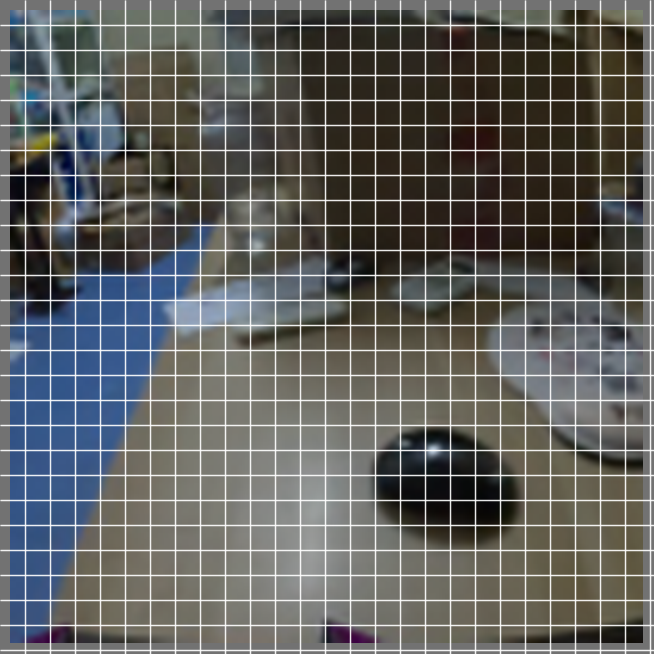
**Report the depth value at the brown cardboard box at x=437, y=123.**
Around 620 mm.

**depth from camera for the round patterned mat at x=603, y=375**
The camera is 463 mm from the round patterned mat at x=603, y=375.

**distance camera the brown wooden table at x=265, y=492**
It's about 365 mm away.

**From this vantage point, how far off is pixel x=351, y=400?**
The depth is 454 mm.

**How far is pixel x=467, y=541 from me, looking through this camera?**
319 mm or so.

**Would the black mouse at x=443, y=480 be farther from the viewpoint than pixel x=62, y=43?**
Nope

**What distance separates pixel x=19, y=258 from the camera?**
About 2363 mm from the camera.

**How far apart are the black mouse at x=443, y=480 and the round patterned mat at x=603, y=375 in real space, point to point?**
They're about 241 mm apart.

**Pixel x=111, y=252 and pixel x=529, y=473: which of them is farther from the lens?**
I think pixel x=111, y=252.

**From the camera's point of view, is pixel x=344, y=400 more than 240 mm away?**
Yep

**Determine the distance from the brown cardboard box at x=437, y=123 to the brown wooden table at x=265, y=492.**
That's roughly 484 mm.

